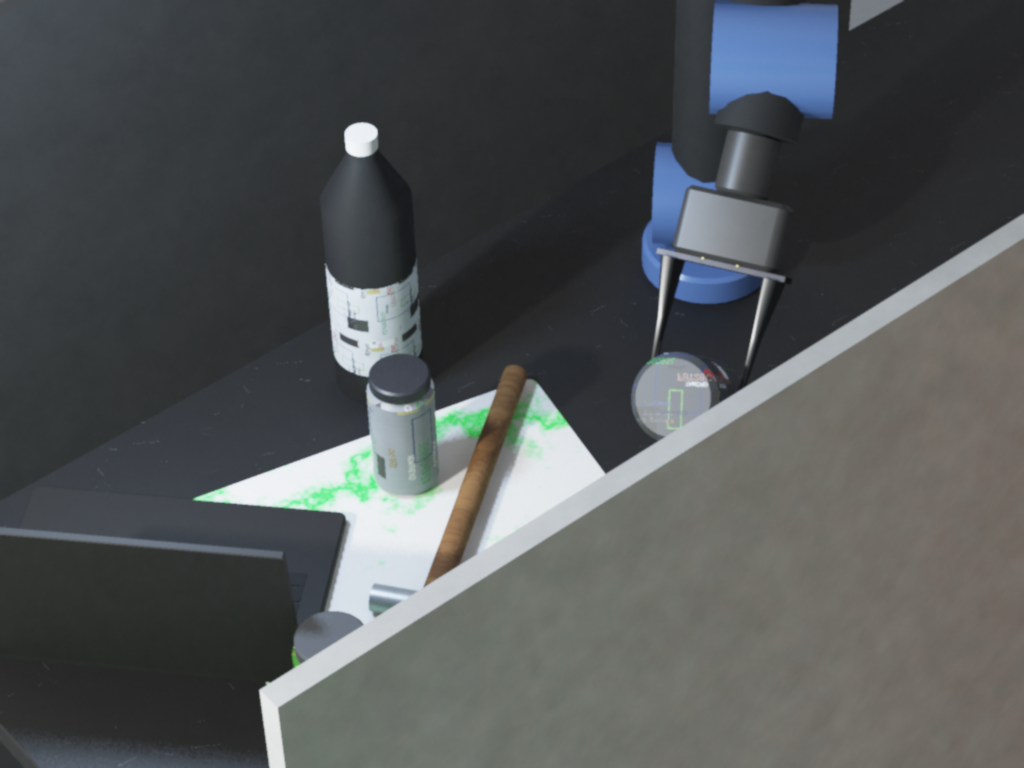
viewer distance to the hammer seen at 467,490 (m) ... 2.56
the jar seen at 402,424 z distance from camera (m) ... 2.52
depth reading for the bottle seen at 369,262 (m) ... 2.56
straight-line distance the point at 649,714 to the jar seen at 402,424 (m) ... 0.51
